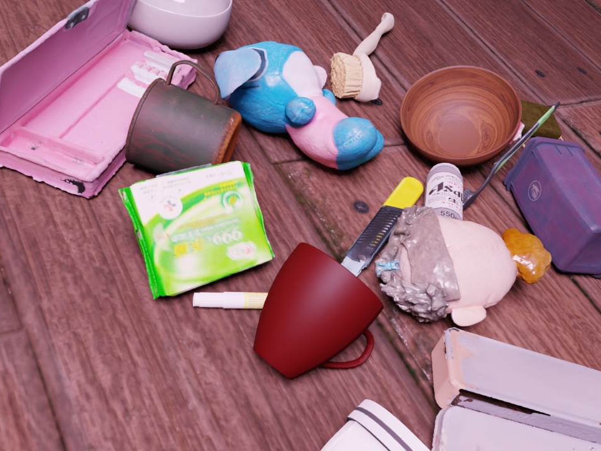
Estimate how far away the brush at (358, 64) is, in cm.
81.9
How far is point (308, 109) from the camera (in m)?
0.588
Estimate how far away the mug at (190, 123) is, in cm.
53.5
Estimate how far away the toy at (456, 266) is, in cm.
55.7
